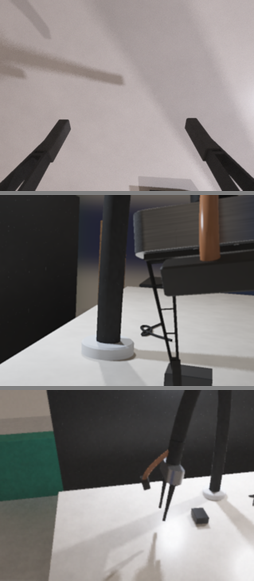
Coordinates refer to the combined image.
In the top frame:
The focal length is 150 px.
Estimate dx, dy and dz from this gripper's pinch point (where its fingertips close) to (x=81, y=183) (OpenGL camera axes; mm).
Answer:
(-63, -101, -102)

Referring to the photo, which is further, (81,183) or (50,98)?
(81,183)

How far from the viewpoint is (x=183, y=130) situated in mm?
161

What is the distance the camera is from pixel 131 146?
0.18 metres

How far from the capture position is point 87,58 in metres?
0.16

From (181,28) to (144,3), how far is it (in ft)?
0.13

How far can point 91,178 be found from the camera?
0.20 m

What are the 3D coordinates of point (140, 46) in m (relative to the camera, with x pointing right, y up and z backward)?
(0.013, 0.048, -0.145)

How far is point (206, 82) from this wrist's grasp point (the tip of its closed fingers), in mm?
92

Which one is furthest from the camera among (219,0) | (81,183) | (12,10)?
(81,183)

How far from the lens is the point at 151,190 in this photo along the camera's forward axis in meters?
0.19

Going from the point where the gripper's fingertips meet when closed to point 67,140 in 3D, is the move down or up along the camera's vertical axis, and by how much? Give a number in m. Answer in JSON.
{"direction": "down", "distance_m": 0.038}

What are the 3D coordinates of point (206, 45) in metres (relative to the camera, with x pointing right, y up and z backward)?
(0.073, 0.045, -0.135)

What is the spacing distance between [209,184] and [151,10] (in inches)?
7.79

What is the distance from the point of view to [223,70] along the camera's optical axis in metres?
0.14

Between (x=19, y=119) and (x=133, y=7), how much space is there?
7.54 inches

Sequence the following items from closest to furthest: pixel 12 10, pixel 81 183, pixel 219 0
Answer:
1. pixel 219 0
2. pixel 12 10
3. pixel 81 183

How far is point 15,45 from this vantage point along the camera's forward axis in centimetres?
16.7

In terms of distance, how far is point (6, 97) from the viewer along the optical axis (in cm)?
18.8

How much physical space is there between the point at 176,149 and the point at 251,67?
108 millimetres

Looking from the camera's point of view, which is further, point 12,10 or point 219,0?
point 12,10

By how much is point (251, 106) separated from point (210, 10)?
98 millimetres

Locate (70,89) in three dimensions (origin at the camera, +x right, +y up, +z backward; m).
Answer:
(-0.065, 0.007, -0.170)

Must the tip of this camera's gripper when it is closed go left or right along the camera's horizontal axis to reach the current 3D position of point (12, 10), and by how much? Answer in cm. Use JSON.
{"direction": "left", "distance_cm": 12.1}

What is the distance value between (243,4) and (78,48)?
15.4 cm

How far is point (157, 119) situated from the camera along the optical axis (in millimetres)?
162
